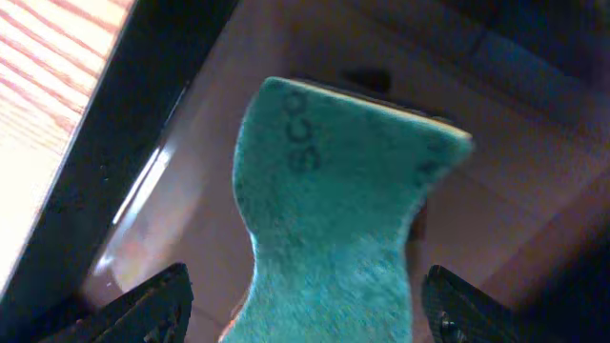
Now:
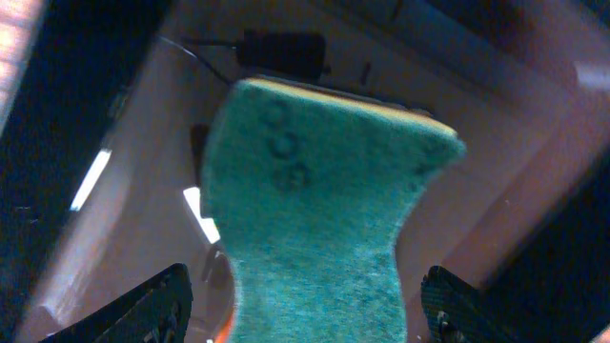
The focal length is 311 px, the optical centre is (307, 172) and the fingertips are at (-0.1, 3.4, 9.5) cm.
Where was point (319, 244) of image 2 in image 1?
[327, 228]
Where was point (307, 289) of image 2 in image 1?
[312, 270]
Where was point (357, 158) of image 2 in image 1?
[364, 149]
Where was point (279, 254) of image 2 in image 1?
[290, 232]
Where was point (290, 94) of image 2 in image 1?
[306, 87]
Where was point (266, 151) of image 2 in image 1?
[283, 135]
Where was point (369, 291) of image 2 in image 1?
[374, 285]
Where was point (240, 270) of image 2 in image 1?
[256, 245]
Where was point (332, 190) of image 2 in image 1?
[340, 176]
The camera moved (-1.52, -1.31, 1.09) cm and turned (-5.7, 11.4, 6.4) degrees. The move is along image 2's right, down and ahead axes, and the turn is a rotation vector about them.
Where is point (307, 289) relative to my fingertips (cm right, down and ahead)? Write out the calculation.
Same point in image 1: (312, 270)
Lens distortion: small
With the camera's turn undone = (312, 270) rotated by (5.7, -11.4, -6.4) degrees = (259, 240)
Shift in y = 240 - 289 = -49 px
Pixels from centre = 240 - 172 = 68 px
Depth = (focal length * move down - pixels from centre * move ahead) / shift = (311 * (-1.31) - 68 * 1.09) / (-49) = (-407.41 - 74.12) / (-49) = -481.53 / (-49) = 9.8 cm
Right of the camera = (x - centre x) * depth / focal length = (307 - 307) * 9.8 / 311 = 0.0 cm
Down from the camera = (y - centre y) * depth / focal length = (289 - 172) * 9.8 / 311 = 3.7 cm
From the fingertips = (right, down, depth) - fingertips = (0.0, 3.7, 9.8) - (-0.1, 3.4, 9.5) = (0.1, 0.3, 0.3) cm
If I closed now, would that point be between the fingertips? yes
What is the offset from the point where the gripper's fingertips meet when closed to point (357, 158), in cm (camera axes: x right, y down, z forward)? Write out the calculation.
Same point in image 1: (364, 149)
Lens distortion: small
With the camera's turn undone = (364, 149) rotated by (5.7, -11.4, -6.4) degrees = (297, 115)
Shift in x = 297 - 357 = -60 px
Pixels from centre = 297 - 307 = -10 px
Depth = (focal length * move right - pixels from centre * move ahead) / shift = (311 * (-1.52) - (-10) * 1.09) / (-60) = (-472.72 - (-10.9)) / (-60) = -461.82 / (-60) = 7.7 cm
Right of the camera = (x - centre x) * depth / focal length = (357 - 307) * 7.7 / 311 = 1.2 cm
Down from the camera = (y - centre y) * depth / focal length = (158 - 172) * 7.7 / 311 = -0.3 cm
From the fingertips = (right, down, depth) - fingertips = (1.2, -0.3, 7.7) - (-0.1, 3.4, 9.5) = (1.3, -3.7, -1.8) cm
If I closed now, would that point be between the fingertips? no
